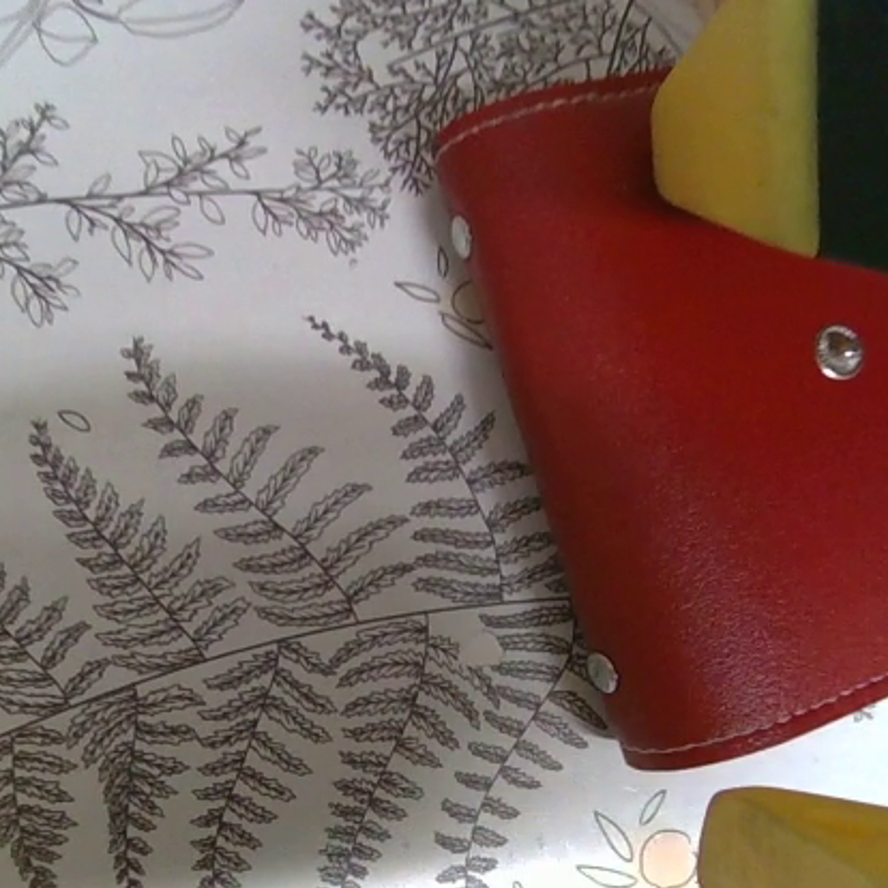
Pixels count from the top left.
Q1. I'd like the distance from the camera to the small metal snap @ (x=835, y=344). Roughly is fine.
A1. 13 centimeters

Q2. how far away is the red card holder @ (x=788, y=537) from the camera in this shot
Roughly is fine.
A2. 12 centimeters

Q3. in gripper-cam coordinates, is the red card holder an up move or a down move?
A3. up

Q4. Looking at the wrist camera feed, what's the up/down separation between the small metal snap @ (x=835, y=344) and the gripper's pointing line? Roughly is fine.
A4. 4 centimeters up

Q5. The small metal snap @ (x=835, y=344) - right of the hand or not? Answer yes or no.
A5. yes

